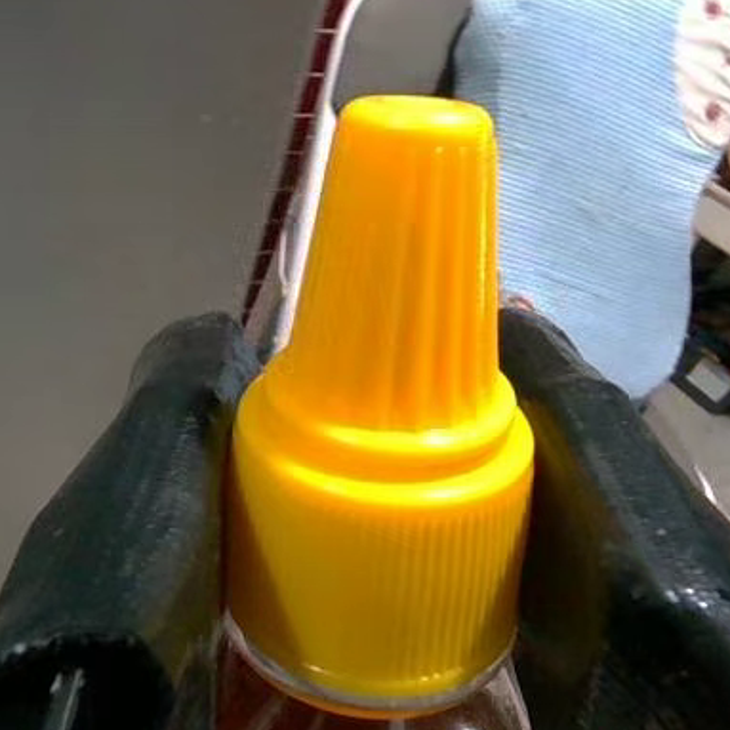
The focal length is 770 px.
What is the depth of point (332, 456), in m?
0.064
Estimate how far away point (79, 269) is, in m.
0.308
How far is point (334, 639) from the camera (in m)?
0.068
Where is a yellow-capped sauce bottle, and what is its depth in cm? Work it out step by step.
Pixel: (384, 427)
Edges: (235, 433), (530, 433)
Size in the image = 530 − 235 = 295 px
True size ≈ 2.7 cm
Depth = focal length × true size ÷ size in the image = 770 × 2.7 ÷ 295 = 7.0 cm
